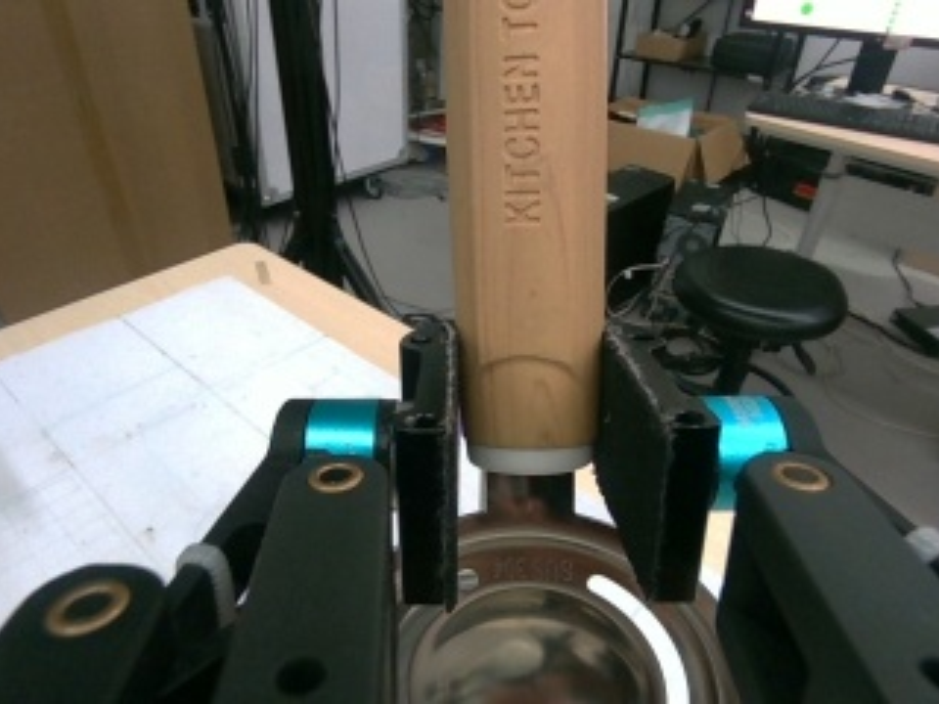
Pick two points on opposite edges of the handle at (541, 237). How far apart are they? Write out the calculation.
Actual span ≈ 2.4 cm
Endpoints: (453, 237), (605, 237)
Span in pixels = 605 - 453 = 152 px
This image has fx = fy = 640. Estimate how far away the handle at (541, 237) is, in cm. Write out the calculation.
Distance = focal length * actual span / span in pixels = 640 * 2.4 / 152 = 10.1 cm
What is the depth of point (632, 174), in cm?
192.8
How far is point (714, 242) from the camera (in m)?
1.798
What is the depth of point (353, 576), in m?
0.054
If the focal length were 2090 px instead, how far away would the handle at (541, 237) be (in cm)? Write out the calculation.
Distance = focal length * actual span / span in pixels = 2090 * 2.4 / 152 = 33.0 cm
